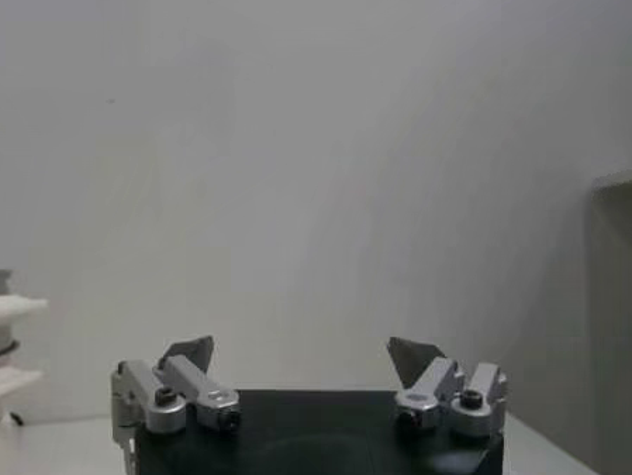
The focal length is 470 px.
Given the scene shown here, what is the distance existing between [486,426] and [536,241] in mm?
707

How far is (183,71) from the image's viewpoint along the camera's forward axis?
2.286 ft

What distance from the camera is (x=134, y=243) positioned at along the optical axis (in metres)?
0.678

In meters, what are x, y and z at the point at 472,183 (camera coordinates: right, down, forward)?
(0.248, -0.085, 0.766)

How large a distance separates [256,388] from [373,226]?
307 mm

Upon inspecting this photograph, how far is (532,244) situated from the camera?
2.561 ft

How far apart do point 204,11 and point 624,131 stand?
70.7 centimetres

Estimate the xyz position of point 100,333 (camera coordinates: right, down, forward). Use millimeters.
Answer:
(-323, 143, 674)

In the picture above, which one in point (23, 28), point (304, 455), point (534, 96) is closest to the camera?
point (304, 455)

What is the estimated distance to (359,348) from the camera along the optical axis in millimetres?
732

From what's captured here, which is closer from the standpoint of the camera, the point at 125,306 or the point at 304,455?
the point at 304,455

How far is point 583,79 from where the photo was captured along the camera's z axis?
797mm

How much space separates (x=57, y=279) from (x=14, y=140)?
0.218m

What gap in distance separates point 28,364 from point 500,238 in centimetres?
75.4

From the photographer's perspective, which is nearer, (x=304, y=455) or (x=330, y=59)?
(x=304, y=455)

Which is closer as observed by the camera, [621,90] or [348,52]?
[348,52]

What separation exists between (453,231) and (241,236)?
0.337m

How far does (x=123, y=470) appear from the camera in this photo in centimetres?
47.6

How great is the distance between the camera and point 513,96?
778mm

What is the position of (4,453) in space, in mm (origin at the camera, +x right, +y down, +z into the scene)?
(-272, 188, 384)

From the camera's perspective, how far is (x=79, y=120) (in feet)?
2.214

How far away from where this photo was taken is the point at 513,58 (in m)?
0.778

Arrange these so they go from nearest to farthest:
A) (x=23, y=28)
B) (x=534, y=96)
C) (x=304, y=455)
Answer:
(x=304, y=455), (x=23, y=28), (x=534, y=96)
